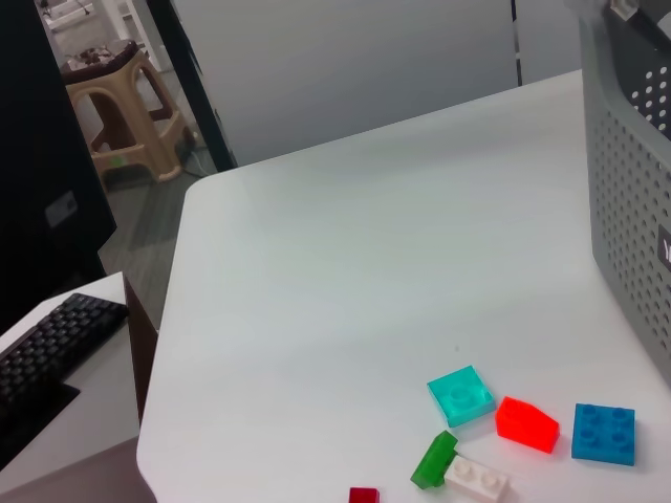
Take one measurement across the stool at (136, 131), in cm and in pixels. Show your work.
True size ~ 43.5 cm
Edge pixels: (109, 61), (155, 179)
Size in the image = sqrt((155 - 109)**2 + (179 - 61)**2) = 127 px
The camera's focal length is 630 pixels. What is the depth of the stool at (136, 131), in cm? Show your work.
Depth = focal length * true size / size in the image = 630 * 43.5 / 127 = 215.8 cm
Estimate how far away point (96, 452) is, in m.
0.726
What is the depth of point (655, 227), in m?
0.318
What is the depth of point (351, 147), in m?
0.709
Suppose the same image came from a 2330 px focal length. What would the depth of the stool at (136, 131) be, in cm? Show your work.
Depth = focal length * true size / size in the image = 2330 * 43.5 / 127 = 798.1 cm
